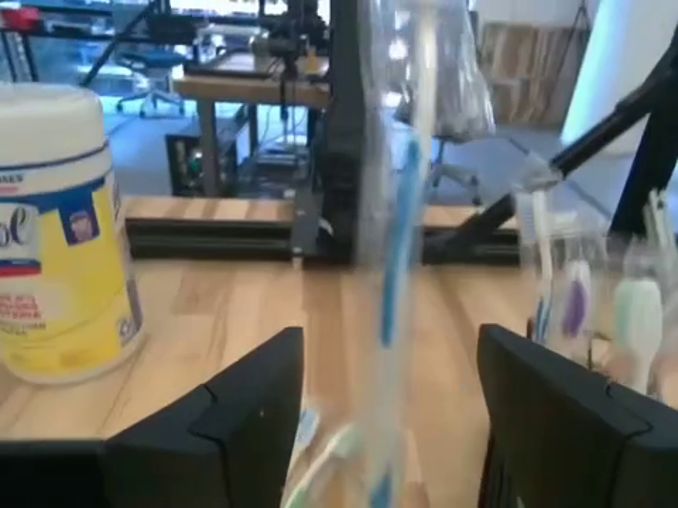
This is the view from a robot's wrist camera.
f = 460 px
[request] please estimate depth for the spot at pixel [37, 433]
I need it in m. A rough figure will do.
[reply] 0.33
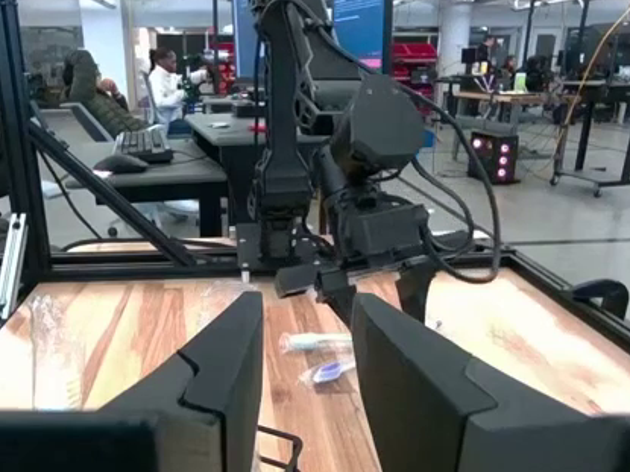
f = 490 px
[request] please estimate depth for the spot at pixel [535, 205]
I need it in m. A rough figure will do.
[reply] 4.36
